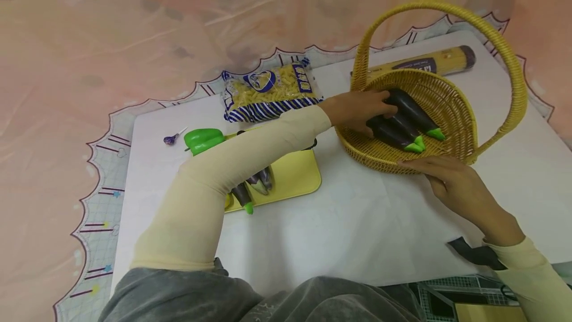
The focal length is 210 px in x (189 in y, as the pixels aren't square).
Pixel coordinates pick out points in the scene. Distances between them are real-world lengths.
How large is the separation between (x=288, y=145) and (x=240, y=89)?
0.342 m

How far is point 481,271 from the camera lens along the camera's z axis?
0.367 meters

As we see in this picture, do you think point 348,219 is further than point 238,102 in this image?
No

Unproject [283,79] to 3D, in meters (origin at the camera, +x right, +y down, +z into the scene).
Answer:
(-0.020, -0.223, 0.528)

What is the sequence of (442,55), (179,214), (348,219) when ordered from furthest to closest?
(442,55), (348,219), (179,214)

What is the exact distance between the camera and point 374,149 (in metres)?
0.483

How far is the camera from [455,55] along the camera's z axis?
1.627ft

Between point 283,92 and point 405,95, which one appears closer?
point 405,95

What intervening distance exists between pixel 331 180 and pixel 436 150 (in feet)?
0.761

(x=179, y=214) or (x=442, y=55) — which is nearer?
(x=179, y=214)

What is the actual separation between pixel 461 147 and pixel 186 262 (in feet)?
1.600

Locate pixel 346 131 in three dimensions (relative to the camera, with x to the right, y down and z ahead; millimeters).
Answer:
(130, -78, 512)

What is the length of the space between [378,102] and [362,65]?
9.5 centimetres

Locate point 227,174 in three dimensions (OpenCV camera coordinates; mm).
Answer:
(-77, 17, 257)

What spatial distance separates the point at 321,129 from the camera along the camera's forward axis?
32.9 centimetres

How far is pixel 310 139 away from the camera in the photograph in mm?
329

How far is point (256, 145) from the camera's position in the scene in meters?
0.275

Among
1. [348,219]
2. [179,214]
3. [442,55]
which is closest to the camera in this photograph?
[179,214]

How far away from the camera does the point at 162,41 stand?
460 mm

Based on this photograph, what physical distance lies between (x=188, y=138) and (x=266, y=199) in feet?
0.791

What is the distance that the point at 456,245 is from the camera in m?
0.358

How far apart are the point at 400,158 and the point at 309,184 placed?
0.206 meters

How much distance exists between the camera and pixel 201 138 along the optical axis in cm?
50.1
